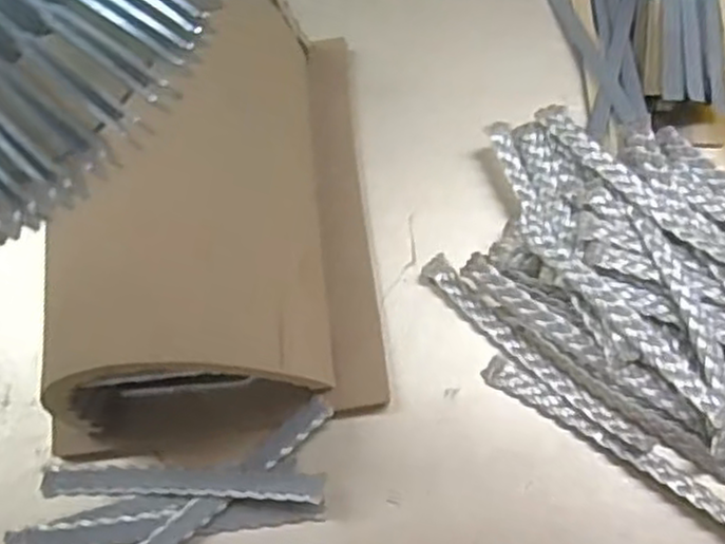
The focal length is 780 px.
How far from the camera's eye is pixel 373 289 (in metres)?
0.386

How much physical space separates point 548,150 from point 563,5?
100mm

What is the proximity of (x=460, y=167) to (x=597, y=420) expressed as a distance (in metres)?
0.149

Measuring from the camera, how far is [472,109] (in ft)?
1.408

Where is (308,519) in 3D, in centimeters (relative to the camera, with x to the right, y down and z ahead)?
(-2.4, 11.3, 36.3)

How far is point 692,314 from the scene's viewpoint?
351 millimetres

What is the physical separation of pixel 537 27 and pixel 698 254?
0.163 m

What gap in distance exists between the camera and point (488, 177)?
40.9 cm

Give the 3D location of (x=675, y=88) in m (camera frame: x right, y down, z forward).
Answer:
(0.160, -0.094, 0.385)

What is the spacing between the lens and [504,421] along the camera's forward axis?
36.7 cm

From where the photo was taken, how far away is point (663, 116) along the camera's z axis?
0.407m

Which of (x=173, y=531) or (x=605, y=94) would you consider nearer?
(x=173, y=531)

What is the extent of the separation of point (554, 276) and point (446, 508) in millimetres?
119

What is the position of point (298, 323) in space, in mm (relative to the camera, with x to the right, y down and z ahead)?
(-27, 22, 340)

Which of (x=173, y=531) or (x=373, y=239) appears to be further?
(x=373, y=239)

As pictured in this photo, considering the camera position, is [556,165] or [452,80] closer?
[556,165]

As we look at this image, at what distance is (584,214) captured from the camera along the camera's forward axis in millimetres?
368

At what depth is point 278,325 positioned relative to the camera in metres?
0.323

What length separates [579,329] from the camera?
1.198ft

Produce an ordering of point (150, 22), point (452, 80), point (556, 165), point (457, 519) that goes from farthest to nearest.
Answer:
point (452, 80) → point (556, 165) → point (457, 519) → point (150, 22)

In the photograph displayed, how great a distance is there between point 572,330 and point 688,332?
2.08 inches

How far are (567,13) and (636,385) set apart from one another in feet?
0.713

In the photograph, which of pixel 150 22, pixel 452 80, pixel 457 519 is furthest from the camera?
pixel 452 80
